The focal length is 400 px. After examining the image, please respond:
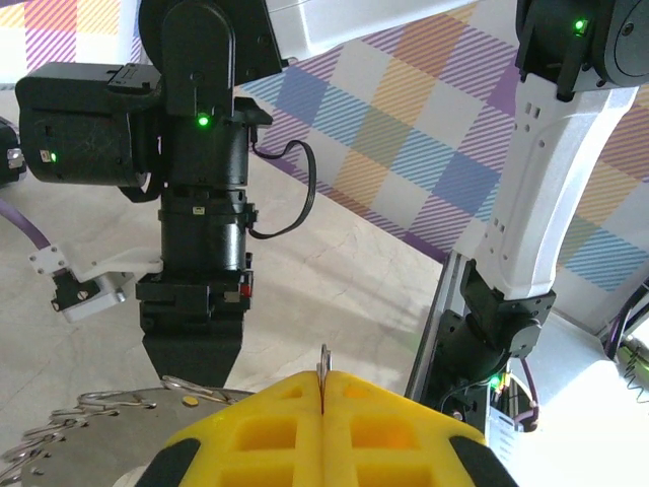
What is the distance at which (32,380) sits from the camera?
0.948 feet

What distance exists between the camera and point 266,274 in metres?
0.49

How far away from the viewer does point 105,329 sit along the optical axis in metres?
0.34

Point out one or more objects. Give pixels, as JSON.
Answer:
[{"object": "thin silvery ring", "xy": [325, 363]}]

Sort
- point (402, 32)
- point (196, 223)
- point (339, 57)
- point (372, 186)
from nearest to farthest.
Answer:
point (196, 223), point (402, 32), point (339, 57), point (372, 186)

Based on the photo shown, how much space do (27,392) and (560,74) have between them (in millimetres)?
437

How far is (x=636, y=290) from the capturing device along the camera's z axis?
65.2 centimetres

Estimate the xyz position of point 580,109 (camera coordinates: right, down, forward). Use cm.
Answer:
(18.5, -9.6, 27.8)

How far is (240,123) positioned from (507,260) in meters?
0.27

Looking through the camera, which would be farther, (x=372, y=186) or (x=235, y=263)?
(x=372, y=186)

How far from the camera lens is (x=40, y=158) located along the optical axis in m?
0.22

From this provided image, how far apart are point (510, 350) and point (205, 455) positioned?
405 mm

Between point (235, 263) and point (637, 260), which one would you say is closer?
point (235, 263)

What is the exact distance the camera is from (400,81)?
27.20 inches

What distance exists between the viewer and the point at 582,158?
1.002 ft

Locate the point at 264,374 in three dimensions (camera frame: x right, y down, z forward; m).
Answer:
(-0.051, 0.122, 0.372)

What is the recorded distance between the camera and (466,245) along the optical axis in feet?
2.46

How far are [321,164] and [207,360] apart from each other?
0.61 meters
